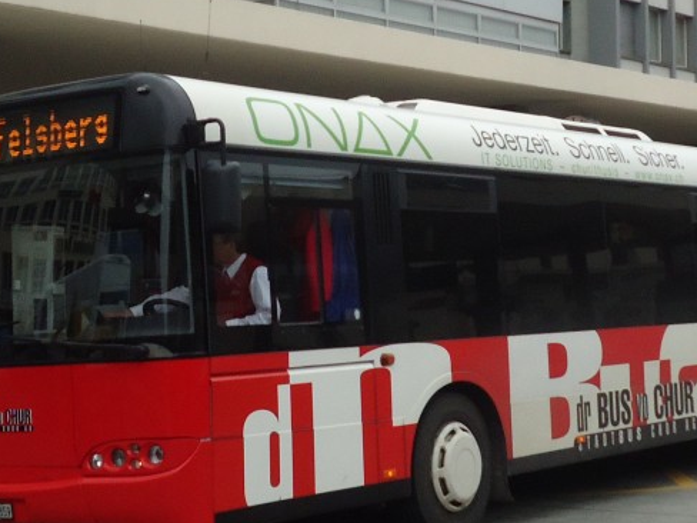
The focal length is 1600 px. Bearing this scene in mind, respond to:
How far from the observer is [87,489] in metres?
8.83

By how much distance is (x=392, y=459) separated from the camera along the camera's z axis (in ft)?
32.7

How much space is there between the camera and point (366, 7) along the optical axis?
3540 cm

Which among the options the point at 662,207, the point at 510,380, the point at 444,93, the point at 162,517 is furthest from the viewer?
the point at 444,93

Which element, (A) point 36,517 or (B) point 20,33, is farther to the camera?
(B) point 20,33

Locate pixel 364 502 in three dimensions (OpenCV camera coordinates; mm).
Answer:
(105, 1455, 9780)

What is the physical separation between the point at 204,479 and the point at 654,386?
5.11m

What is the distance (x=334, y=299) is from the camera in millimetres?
9666

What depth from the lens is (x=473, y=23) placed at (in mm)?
38318

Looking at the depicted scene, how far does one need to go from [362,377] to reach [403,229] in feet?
3.57

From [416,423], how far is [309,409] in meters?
1.04

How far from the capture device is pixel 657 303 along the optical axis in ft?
42.2

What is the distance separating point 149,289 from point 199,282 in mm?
270

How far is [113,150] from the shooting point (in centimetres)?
897

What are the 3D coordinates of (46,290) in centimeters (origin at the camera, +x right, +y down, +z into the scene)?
(-167, 16, 905)

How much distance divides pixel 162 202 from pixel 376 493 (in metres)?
2.34

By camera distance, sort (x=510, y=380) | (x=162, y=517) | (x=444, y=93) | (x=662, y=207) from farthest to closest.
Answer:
(x=444, y=93)
(x=662, y=207)
(x=510, y=380)
(x=162, y=517)

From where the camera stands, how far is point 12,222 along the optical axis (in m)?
9.32

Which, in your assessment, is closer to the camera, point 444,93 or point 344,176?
point 344,176

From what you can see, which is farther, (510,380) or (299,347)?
(510,380)

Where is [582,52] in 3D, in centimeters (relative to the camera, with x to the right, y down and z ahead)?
(704, -631, 4767)

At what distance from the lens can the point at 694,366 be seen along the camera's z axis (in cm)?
1325

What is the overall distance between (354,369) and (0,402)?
2.06 metres
